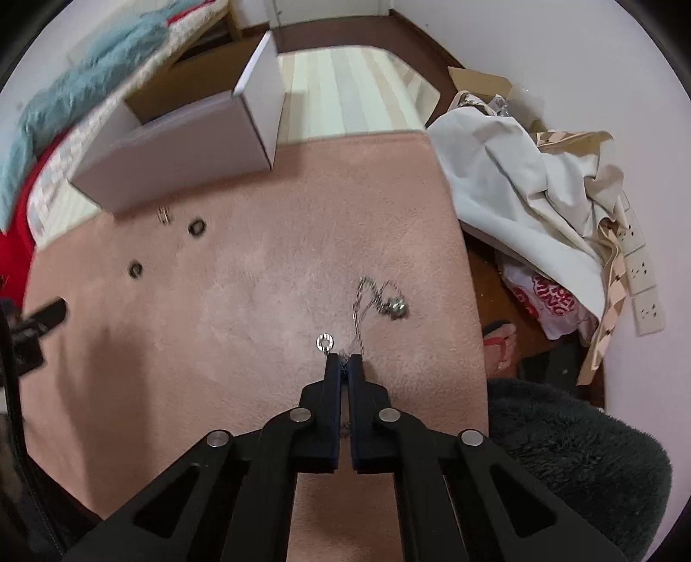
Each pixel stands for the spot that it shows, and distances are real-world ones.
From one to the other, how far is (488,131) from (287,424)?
0.652 metres

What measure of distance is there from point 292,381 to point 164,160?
0.173 meters

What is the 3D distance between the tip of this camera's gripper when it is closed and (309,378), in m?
0.022

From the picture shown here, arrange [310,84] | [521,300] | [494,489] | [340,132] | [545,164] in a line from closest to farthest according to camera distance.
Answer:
[494,489] → [340,132] → [310,84] → [545,164] → [521,300]

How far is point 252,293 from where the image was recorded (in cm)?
15.0

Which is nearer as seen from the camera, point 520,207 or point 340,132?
point 340,132

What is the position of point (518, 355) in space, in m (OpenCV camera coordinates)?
(0.421, 0.148, 0.529)

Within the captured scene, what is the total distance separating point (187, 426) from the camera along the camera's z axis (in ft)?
0.424

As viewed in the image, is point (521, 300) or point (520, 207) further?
point (521, 300)

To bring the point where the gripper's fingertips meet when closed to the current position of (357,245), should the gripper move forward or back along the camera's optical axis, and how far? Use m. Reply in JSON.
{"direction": "forward", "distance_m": 0.025}

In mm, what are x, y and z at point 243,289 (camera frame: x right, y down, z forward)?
(-60, -3, 151)

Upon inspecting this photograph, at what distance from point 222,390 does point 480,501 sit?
13.8cm

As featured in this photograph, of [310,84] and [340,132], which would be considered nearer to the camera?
[340,132]

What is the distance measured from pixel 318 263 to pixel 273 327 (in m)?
0.044

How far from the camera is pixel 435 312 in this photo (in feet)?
0.461

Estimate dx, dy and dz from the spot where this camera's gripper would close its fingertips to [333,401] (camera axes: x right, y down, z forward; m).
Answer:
(-0.005, 0.002, -0.040)

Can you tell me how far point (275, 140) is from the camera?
0.584 ft

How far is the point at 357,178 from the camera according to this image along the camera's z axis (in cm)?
16.7

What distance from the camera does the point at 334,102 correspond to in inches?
7.68

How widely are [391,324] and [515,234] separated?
0.457m

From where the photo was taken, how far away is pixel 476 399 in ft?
0.413

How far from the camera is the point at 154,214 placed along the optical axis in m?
0.176

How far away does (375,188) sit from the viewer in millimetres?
164

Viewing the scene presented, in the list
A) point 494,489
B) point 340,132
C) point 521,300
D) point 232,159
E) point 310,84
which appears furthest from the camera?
point 521,300

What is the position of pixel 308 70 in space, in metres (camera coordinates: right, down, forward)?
(-0.039, -0.250, 0.219)

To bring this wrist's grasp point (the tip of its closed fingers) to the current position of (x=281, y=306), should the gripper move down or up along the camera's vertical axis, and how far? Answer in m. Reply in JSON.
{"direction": "up", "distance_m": 0.029}

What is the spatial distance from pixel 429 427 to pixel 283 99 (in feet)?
0.942
